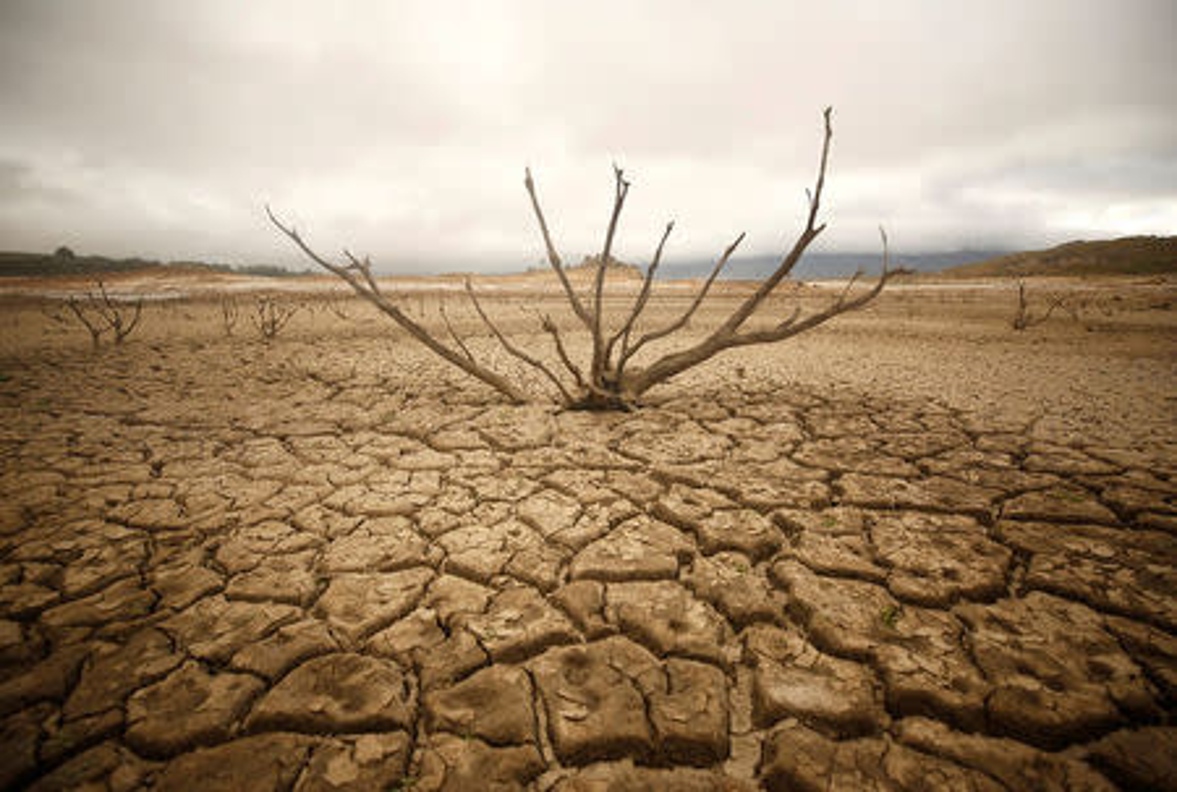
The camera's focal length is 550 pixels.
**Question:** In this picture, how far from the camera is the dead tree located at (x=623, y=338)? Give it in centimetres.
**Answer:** 305.2

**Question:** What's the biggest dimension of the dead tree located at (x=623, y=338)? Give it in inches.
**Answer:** 131.9

